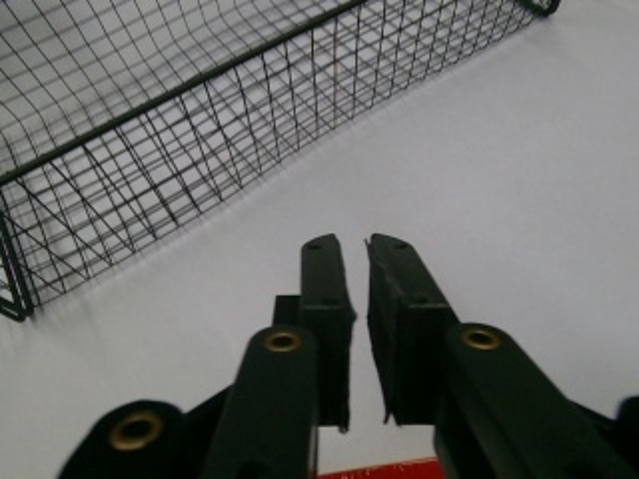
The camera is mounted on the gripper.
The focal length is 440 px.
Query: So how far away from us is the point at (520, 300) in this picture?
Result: 20.5 cm
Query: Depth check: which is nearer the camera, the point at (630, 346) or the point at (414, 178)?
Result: the point at (630, 346)
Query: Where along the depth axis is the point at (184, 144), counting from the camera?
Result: 26.3 cm
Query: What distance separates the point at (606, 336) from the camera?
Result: 19.4 cm
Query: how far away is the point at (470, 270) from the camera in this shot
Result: 21.4 cm
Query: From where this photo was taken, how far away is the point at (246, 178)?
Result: 25.1 cm
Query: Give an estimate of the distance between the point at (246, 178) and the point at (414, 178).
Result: 9.5 cm
